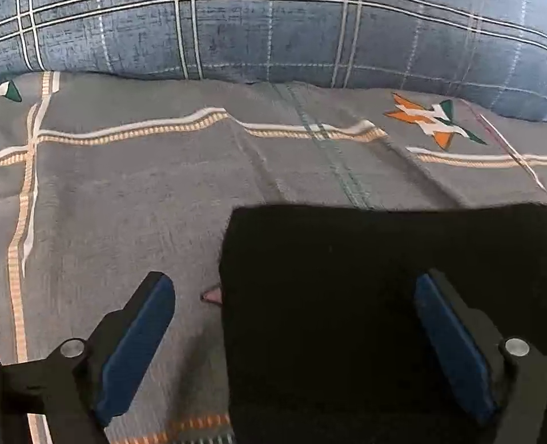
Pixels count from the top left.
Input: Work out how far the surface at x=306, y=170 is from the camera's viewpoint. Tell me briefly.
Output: 0.235 m from the camera.
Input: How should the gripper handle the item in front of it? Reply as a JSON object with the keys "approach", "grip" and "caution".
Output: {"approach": "move in slowly towards a free edge of the item", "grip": "close the fingers gently on the edge", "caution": "avoid pinching the cloth underneath"}
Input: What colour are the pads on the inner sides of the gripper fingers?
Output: Dark blue
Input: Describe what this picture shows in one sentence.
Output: A gripper with two fingers is positioned over a plain dark item lying on patterned fabric, with a checked cloth item along the top of the view.
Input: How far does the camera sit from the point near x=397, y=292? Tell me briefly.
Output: Depth: 0.145 m.
